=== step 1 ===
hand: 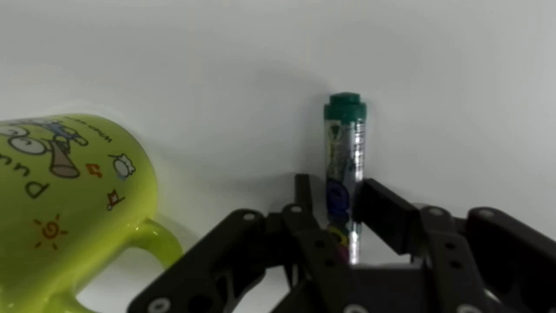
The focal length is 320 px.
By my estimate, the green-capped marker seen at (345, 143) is 14.7 centimetres from the camera.
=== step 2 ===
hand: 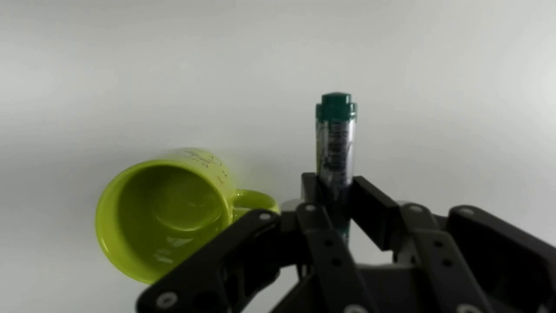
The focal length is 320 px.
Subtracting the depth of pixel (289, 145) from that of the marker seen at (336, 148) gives -16.0 centimetres.
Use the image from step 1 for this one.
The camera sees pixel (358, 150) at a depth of 14.9 centimetres.
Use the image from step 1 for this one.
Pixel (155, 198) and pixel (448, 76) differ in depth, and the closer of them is pixel (448, 76).
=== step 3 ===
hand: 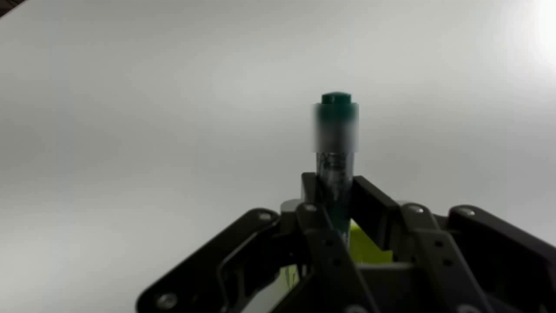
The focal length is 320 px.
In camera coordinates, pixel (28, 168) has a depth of 28.4 centimetres.
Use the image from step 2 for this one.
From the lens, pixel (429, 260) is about 9.0 centimetres away.
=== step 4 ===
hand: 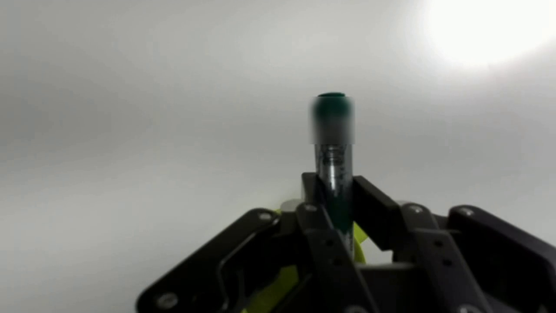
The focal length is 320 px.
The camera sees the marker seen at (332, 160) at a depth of 14.9 centimetres.
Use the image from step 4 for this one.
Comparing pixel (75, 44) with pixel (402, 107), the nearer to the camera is pixel (75, 44).
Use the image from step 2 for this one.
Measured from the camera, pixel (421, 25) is 30.6 centimetres away.
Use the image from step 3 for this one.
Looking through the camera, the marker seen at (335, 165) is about 15.0 centimetres away.
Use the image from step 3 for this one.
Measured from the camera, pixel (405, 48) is 35.6 centimetres away.
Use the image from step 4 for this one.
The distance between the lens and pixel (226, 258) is 9.7 centimetres.
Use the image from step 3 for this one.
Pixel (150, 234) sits 29.1 centimetres from the camera.
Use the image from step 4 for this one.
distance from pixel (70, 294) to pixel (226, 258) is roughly 20.0 centimetres
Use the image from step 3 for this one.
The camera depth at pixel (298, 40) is 33.8 centimetres.
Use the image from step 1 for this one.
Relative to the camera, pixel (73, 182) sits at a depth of 12.5 centimetres.
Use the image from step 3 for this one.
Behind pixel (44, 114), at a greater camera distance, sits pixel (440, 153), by 5.4 centimetres.
